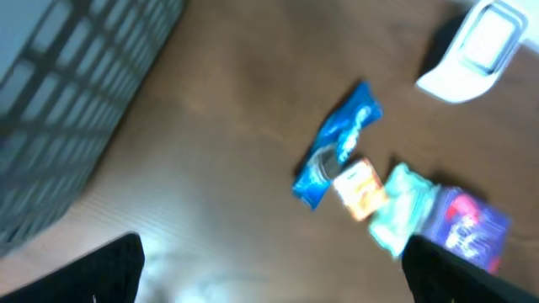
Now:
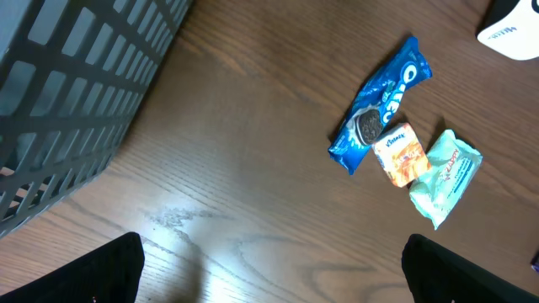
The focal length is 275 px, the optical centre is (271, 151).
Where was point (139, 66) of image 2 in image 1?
[103, 115]
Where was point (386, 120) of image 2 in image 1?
[344, 157]
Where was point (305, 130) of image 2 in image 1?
[269, 167]
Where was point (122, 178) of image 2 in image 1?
[80, 222]
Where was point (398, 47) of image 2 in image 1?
[352, 90]
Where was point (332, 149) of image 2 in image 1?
[294, 186]
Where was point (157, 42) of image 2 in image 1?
[123, 91]
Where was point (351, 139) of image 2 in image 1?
[312, 176]
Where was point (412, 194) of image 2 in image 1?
[371, 226]
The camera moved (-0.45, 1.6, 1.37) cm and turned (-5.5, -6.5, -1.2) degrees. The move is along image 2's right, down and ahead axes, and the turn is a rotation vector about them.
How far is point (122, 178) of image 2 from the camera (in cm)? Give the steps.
Match in image 1: (80, 222)
Lens distortion: small
With the camera's turn undone = (80, 222) rotated by (5.5, 6.5, 1.2) degrees = (125, 187)
Disparity in y = 187 − 178 = 9 px, too small to triangulate
Depth by eye ≈ 35.1 cm
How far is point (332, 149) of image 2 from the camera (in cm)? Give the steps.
Match in image 1: (294, 186)
Lens distortion: small
With the camera's turn undone = (294, 186) rotated by (5.5, 6.5, 1.2) degrees = (325, 161)
Disparity in y = 161 − 149 = 12 px
Pixels from centre = 161 − 151 = 10 px
Depth = (focal length × move down − pixels from centre × move ahead) ÷ disparity = (275 × 1.6 − 10 × 1.37) ÷ 12 = (440 − 13.7) ÷ 12 = 426.3 ÷ 12 = 35.5 cm
